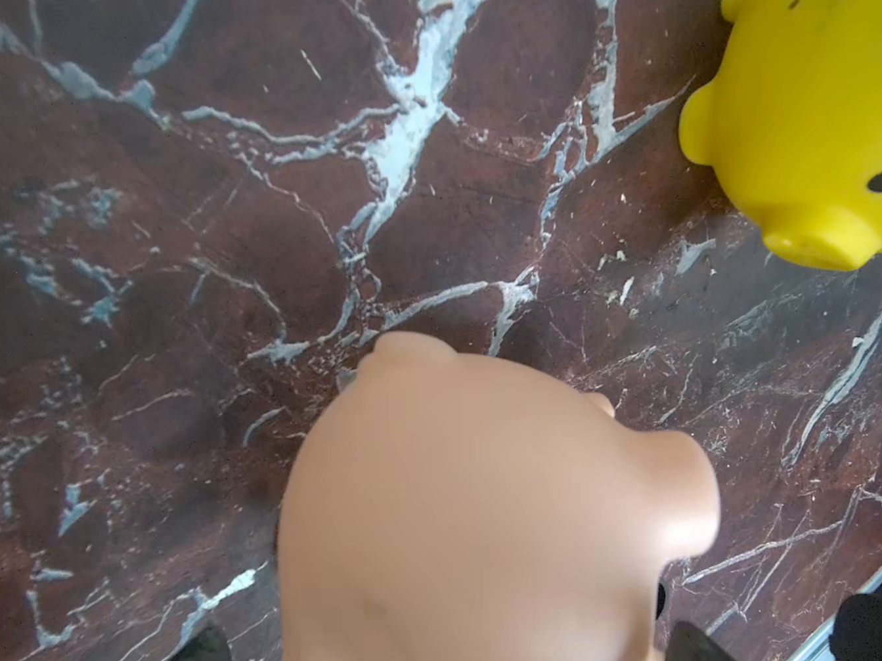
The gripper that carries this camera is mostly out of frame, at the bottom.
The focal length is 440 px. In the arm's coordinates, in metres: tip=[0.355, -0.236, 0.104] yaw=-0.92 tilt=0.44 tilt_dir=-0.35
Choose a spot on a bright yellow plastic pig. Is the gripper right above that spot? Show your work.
Bright yellow plastic pig: at (879, 121)
Where the gripper would land: (366, 480)
Error right in the image: about 0.132 m
Error up in the image: about 0.111 m
Image right, in the arm's axes = (cos(yaw), sin(yaw)) = (cos(-0.92), sin(-0.92)) = (0.606, -0.796)
Image up, in the arm's axes = (-sin(yaw), cos(yaw)) = (0.796, 0.606)
Move = error right * image right + error up * image up = 0.132 * (0.606, -0.796) + 0.111 * (0.796, 0.606) = (0.168, -0.038) m
Target = tip + move = (0.355, -0.236) + (0.168, -0.038) = (0.523, -0.274) m
Distance to move = sqrt(0.168^2 + (-0.038)^2) = 0.172 m
Lined up (within 0.02 m)? 0.172 >= 0.02, so no
